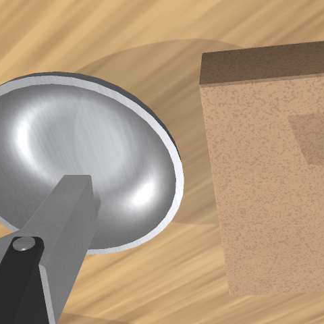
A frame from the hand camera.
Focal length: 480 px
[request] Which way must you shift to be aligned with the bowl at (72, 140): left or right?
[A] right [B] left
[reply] B
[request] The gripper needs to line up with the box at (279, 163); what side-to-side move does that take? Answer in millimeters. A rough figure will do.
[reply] right 14 mm
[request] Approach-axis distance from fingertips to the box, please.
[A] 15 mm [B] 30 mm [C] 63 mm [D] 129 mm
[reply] B
